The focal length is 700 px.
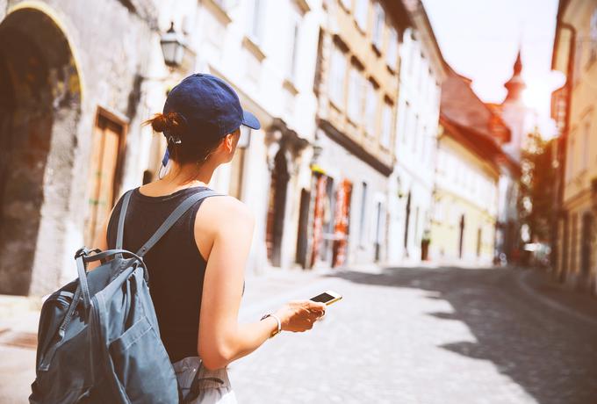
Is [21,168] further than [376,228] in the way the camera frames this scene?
No

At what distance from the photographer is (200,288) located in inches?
62.8

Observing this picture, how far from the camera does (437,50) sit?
31.7 metres

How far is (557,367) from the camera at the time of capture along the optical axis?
23.0ft

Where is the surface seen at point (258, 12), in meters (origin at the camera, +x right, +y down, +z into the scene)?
(-0.71, -3.37, 12.47)

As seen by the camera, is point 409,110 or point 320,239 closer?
point 320,239

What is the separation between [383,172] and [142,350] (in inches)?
956

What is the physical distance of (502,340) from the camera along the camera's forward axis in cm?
865

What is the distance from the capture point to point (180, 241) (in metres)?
1.59

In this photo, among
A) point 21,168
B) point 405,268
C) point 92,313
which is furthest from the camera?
point 405,268

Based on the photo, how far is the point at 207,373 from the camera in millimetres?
1654

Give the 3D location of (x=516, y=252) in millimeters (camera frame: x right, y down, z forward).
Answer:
(13353, 3090, 42812)

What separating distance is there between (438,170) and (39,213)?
3013 cm

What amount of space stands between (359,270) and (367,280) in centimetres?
325

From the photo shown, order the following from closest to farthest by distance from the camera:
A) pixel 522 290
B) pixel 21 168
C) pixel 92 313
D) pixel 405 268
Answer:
pixel 92 313, pixel 21 168, pixel 522 290, pixel 405 268

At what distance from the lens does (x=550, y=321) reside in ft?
37.6

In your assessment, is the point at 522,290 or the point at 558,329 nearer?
the point at 558,329

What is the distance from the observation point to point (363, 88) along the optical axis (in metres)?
21.7

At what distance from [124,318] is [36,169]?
6.44m

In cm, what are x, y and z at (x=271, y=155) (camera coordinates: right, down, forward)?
(-56, -99, 1469)

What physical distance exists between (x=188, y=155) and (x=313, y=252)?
16.0 metres

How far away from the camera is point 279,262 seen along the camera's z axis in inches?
629

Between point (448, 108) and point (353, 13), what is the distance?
100 ft
